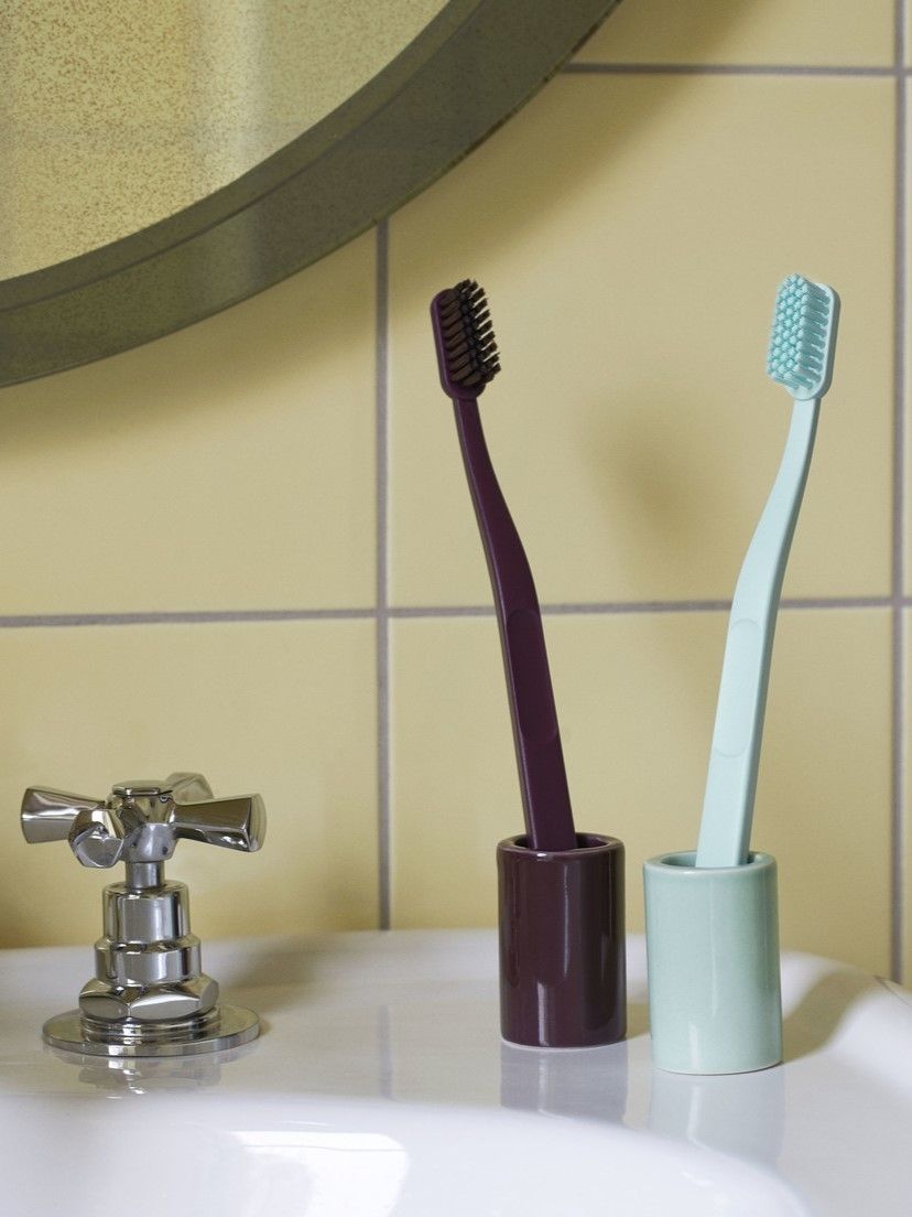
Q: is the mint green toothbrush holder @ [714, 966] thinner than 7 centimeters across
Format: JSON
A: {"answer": true}
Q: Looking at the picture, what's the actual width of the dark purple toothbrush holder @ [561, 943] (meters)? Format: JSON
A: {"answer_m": 0.034}
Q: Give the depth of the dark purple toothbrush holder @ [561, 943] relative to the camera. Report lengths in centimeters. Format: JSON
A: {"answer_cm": 56.8}
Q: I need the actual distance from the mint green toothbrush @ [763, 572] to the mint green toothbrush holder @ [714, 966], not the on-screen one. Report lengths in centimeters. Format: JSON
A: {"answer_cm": 10.5}
